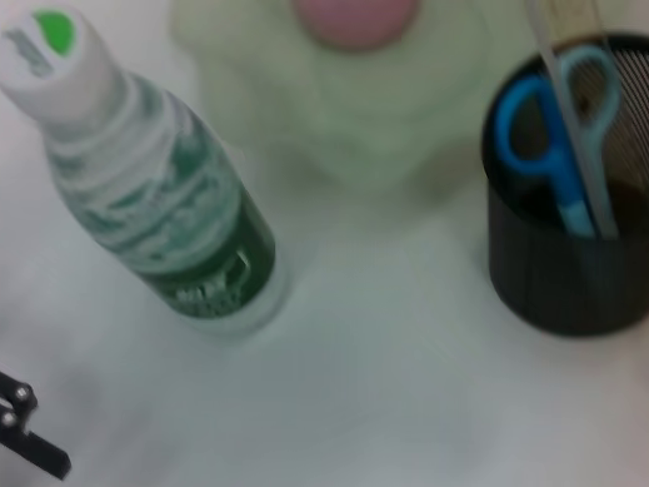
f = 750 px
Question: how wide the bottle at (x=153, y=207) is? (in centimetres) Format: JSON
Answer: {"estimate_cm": 5.7}

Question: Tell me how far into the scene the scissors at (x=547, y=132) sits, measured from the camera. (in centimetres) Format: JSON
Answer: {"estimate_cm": 28.0}

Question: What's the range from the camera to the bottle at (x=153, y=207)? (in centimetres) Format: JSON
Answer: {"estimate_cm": 26.5}

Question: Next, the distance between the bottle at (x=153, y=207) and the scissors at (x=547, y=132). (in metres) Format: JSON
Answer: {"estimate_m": 0.145}

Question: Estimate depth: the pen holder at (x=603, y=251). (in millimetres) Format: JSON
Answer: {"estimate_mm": 255}

